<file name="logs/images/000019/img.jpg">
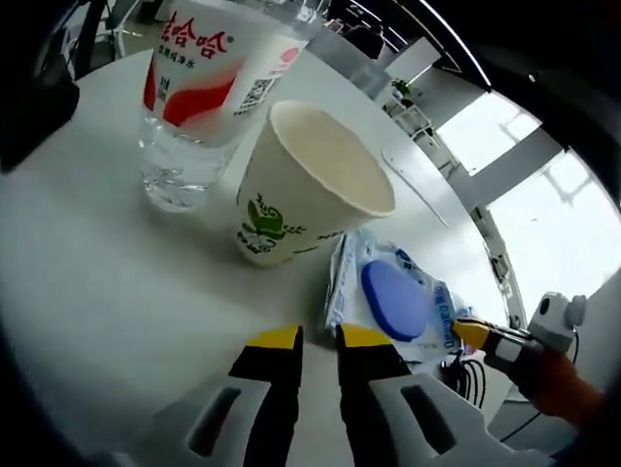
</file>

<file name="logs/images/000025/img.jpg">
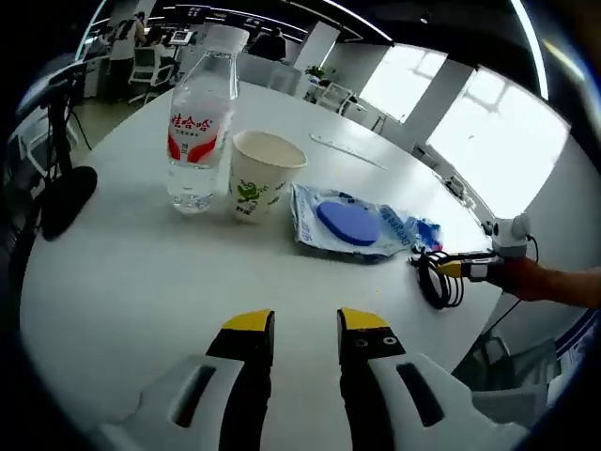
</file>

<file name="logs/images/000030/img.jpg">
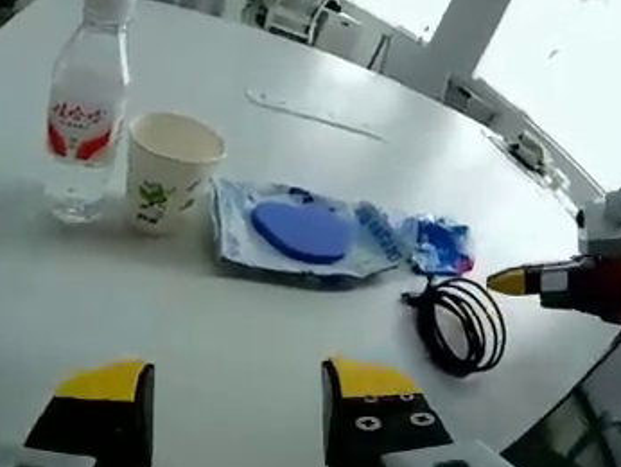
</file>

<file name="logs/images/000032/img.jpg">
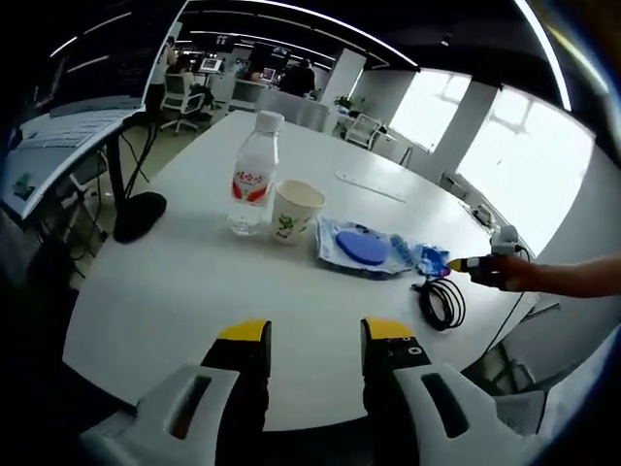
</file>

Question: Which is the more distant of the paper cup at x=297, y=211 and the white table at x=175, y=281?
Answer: paper cup

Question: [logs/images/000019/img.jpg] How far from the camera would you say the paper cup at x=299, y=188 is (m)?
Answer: 0.08

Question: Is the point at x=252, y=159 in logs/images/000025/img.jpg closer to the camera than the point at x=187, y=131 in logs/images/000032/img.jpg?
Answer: Yes

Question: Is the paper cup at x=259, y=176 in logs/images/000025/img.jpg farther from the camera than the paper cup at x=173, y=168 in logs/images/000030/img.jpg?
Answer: No

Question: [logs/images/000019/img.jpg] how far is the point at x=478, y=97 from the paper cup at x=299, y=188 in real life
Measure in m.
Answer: 5.37

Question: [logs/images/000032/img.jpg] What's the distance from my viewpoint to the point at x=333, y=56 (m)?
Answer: 4.45

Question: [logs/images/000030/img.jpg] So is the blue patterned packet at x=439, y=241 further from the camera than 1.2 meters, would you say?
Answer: No

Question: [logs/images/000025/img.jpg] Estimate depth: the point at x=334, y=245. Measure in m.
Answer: 0.24

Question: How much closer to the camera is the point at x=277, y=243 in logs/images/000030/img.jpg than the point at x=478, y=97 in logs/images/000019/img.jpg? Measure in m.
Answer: 2.45

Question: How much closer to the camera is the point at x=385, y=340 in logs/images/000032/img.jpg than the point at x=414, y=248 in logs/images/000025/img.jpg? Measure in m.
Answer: 0.24

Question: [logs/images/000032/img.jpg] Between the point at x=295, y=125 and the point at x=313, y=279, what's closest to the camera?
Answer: point at x=313, y=279

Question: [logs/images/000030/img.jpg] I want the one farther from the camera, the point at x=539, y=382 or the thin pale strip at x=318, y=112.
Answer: thin pale strip at x=318, y=112

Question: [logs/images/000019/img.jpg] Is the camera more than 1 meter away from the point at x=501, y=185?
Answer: Yes

